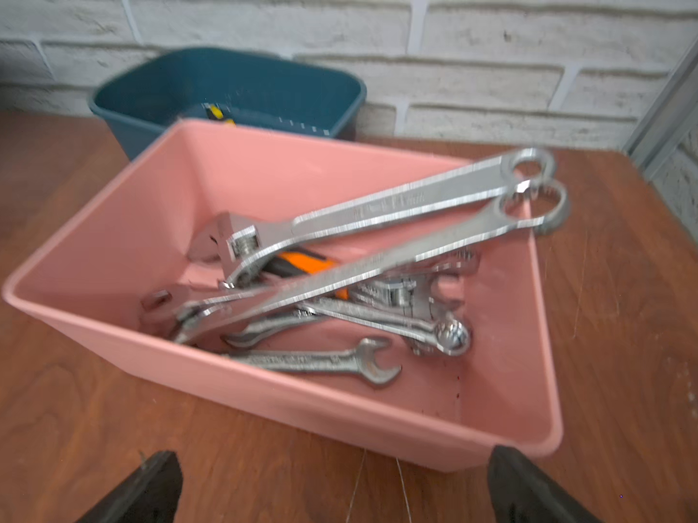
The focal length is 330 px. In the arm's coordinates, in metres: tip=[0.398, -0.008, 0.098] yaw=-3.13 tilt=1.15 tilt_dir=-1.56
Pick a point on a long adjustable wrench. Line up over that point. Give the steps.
Long adjustable wrench: pixel (390, 205)
Spot straight below the gripper: (343, 514)
Gap right in the picture ≈ 0.030 m
Gap up in the picture ≈ 0.151 m
Picture right, in the arm's axes = (cos(yaw), sin(yaw)) = (cos(-3.13), sin(-3.13)) = (-1.000, -0.012)
Picture up, in the arm's axes = (-sin(yaw), cos(yaw)) = (0.012, -1.000)
Move = gap right × picture right + gap up × picture up = 0.030 × (-1.000, -0.012) + 0.151 × (0.012, -1.000) = (-0.028, -0.151) m
Target = tip + move = (0.398, -0.008) + (-0.028, -0.151) = (0.370, -0.159) m
Length of the move = √((-0.028)² + (-0.151)²) = 0.154 m
Lined up already (within 0.02 m)? 0.154 ≥ 0.02, so no
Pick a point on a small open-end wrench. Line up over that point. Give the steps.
Small open-end wrench: pixel (319, 361)
Spot straight below the gripper: (343, 514)
Gap right in the picture ≈ -0.015 m
Gap up in the picture ≈ 0.076 m
Picture right, in the arm's axes = (cos(yaw), sin(yaw)) = (cos(-3.13), sin(-3.13)) = (-1.000, -0.012)
Picture up, in the arm's axes = (-sin(yaw), cos(yaw)) = (0.012, -1.000)
Move = gap right × picture right + gap up × picture up = -0.015 × (-1.000, -0.012) + 0.076 × (0.012, -1.000) = (0.016, -0.076) m
Target = tip + move = (0.398, -0.008) + (0.016, -0.076) = (0.414, -0.084) m
Length of the move = √(0.016² + (-0.076)²) = 0.078 m
Lined up already (within 0.02 m)? 0.078 ≥ 0.02, so no
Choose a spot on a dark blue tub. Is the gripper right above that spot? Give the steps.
Dark blue tub: pixel (239, 85)
Spot straight below the gripper: (343, 514)
Gap right in the picture ≈ -0.128 m
Gap up in the picture ≈ 0.406 m
Picture right, in the arm's axes = (cos(yaw), sin(yaw)) = (cos(-3.13), sin(-3.13)) = (-1.000, -0.012)
Picture up, in the arm's axes = (-sin(yaw), cos(yaw)) = (0.012, -1.000)
Move = gap right × picture right + gap up × picture up = -0.128 × (-1.000, -0.012) + 0.406 × (0.012, -1.000) = (0.133, -0.404) m
Target = tip + move = (0.398, -0.008) + (0.133, -0.404) = (0.531, -0.412) m
Length of the move = √(0.133² + (-0.404)²) = 0.425 m
Lined up (within 0.02 m)? 0.425 ≥ 0.02, so no
